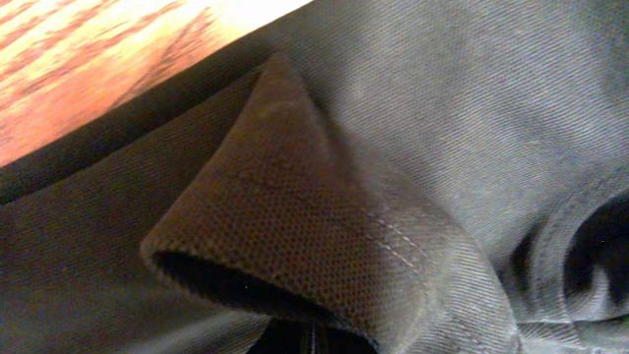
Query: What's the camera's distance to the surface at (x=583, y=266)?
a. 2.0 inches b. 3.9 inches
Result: b.
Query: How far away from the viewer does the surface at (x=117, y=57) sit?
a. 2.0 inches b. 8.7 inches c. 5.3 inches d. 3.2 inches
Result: d.
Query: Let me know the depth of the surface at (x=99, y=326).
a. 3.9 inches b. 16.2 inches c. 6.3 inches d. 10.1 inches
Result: a.
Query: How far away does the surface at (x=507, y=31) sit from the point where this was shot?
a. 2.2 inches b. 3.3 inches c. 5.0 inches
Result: b.
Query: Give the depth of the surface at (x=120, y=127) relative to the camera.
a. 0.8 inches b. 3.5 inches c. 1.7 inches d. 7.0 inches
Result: b.
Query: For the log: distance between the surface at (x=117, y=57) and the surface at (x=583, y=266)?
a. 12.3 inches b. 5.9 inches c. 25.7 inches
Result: b.
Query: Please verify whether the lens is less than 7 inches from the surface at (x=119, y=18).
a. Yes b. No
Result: a.
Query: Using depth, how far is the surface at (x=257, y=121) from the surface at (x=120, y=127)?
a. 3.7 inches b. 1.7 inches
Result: b.
